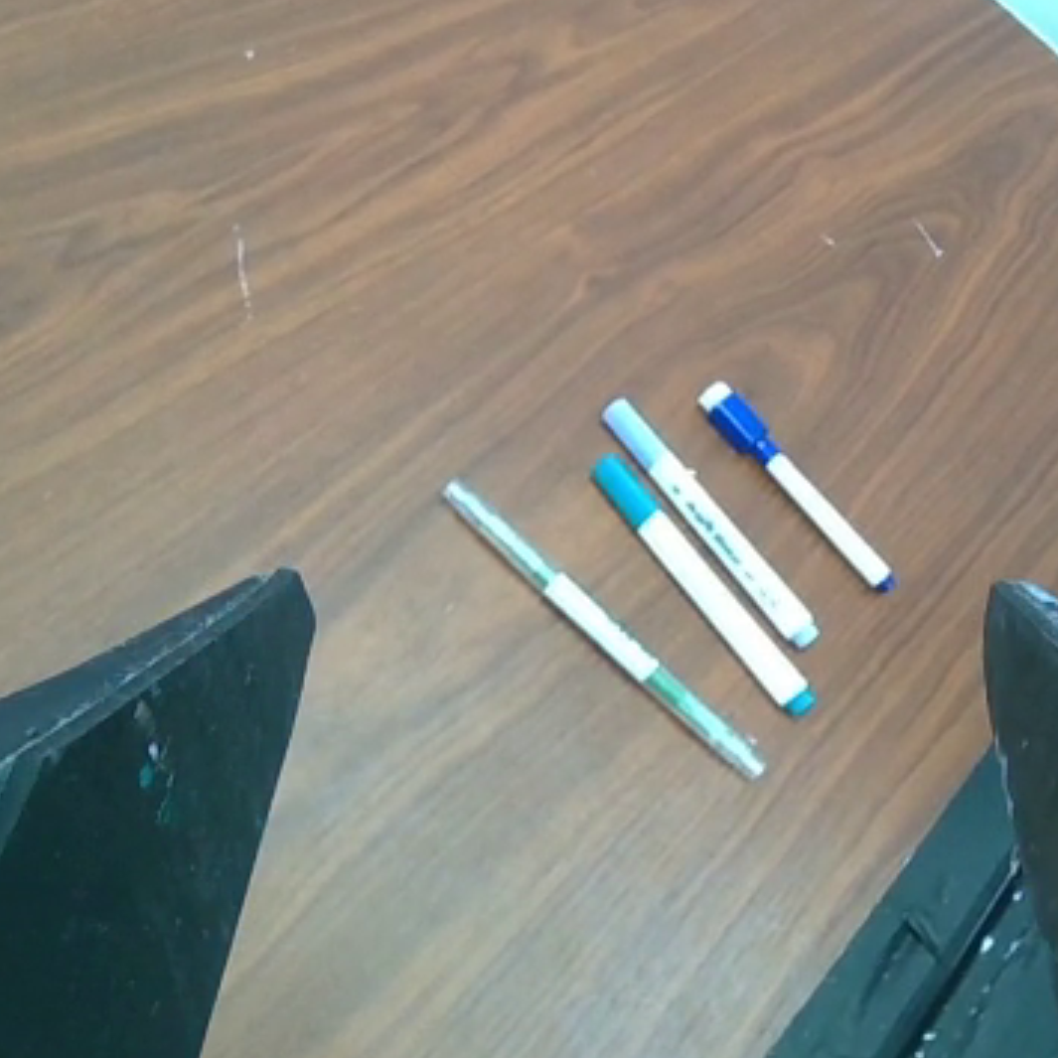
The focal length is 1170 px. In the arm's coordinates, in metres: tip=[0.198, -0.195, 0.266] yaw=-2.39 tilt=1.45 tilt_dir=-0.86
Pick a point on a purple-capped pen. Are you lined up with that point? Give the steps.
Purple-capped pen: at (710, 523)
Going straight down, the gripper lands at: (400, 952)
Error right in the image ≈ 0.099 m
Error up in the image ≈ 0.160 m
Image right, in the arm's axes = (cos(yaw), sin(yaw)) = (cos(-2.39), sin(-2.39)) = (-0.731, -0.683)
Image up, in the arm's axes = (-sin(yaw), cos(yaw)) = (0.683, -0.731)
Move = error right × image right + error up × image up = 0.099 × (-0.731, -0.683) + 0.160 × (0.683, -0.731) = (0.037, -0.185) m
Target = tip + move = (0.198, -0.195) + (0.037, -0.185) = (0.235, -0.380) m
Distance to move = √(0.037² + (-0.185)²) = 0.189 m
Lined up (within 0.02 m)? 0.189 ≥ 0.02, so no
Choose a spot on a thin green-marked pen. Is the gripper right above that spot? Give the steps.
Thin green-marked pen: at (603, 624)
Going straight down, the gripper lands at: (400, 952)
Error right in the image ≈ 0.056 m
Error up in the image ≈ 0.112 m
Image right, in the arm's axes = (cos(yaw), sin(yaw)) = (cos(-2.39), sin(-2.39)) = (-0.731, -0.683)
Image up, in the arm's axes = (-sin(yaw), cos(yaw)) = (0.683, -0.731)
Move = error right × image right + error up × image up = 0.056 × (-0.731, -0.683) + 0.112 × (0.683, -0.731) = (0.036, -0.120) m
Target = tip + move = (0.198, -0.195) + (0.036, -0.120) = (0.234, -0.315) m
Distance to move = √(0.036² + (-0.120)²) = 0.125 m
Lined up (within 0.02 m)? 0.125 ≥ 0.02, so no
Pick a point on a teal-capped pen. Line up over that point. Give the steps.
Teal-capped pen: at (704, 585)
Going straight down, the gripper lands at: (400, 952)
Error right in the image ≈ 0.096 m
Error up in the image ≈ 0.133 m
Image right, in the arm's axes = (cos(yaw), sin(yaw)) = (cos(-2.39), sin(-2.39)) = (-0.731, -0.683)
Image up, in the arm's axes = (-sin(yaw), cos(yaw)) = (0.683, -0.731)
Move = error right × image right + error up × image up = 0.096 × (-0.731, -0.683) + 0.133 × (0.683, -0.731) = (0.021, -0.163) m
Target = tip + move = (0.198, -0.195) + (0.021, -0.163) = (0.219, -0.358) m
Distance to move = √(0.021² + (-0.163)²) = 0.164 m
Lined up before the move (within 0.02 m)? 0.164 ≥ 0.02, so no
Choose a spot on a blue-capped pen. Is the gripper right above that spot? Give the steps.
Blue-capped pen: at (800, 493)
Going straight down, the gripper lands at: (400, 952)
Error right in the image ≈ 0.139 m
Error up in the image ≈ 0.182 m
Image right, in the arm's axes = (cos(yaw), sin(yaw)) = (cos(-2.39), sin(-2.39)) = (-0.731, -0.683)
Image up, in the arm's axes = (-sin(yaw), cos(yaw)) = (0.683, -0.731)
Move = error right × image right + error up × image up = 0.139 × (-0.731, -0.683) + 0.182 × (0.683, -0.731) = (0.023, -0.228) m
Target = tip + move = (0.198, -0.195) + (0.023, -0.228) = (0.221, -0.423) m
Distance to move = √(0.023² + (-0.228)²) = 0.229 m
Lined up (within 0.02 m)? 0.229 ≥ 0.02, so no
